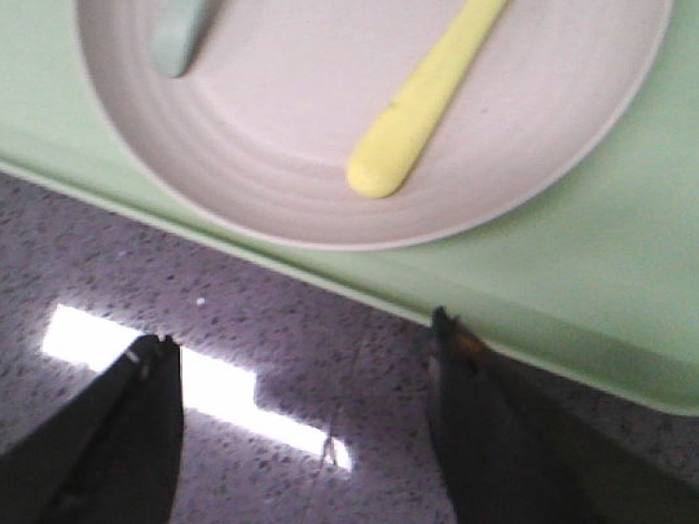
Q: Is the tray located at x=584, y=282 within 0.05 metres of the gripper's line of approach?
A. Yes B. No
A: B
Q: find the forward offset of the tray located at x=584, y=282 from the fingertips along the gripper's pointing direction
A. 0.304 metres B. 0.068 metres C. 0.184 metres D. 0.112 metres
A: D
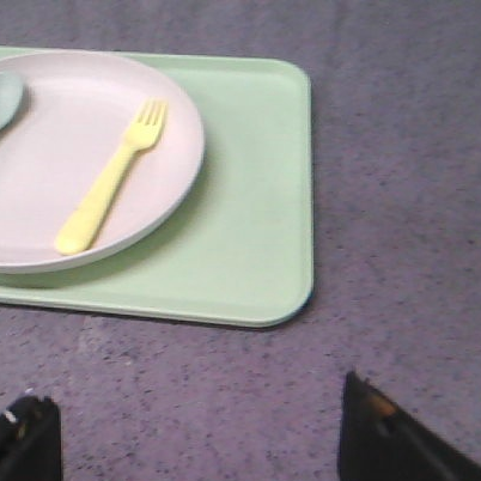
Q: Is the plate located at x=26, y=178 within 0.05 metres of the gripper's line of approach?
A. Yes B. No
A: B
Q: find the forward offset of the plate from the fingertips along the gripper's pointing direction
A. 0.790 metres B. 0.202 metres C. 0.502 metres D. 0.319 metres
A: D
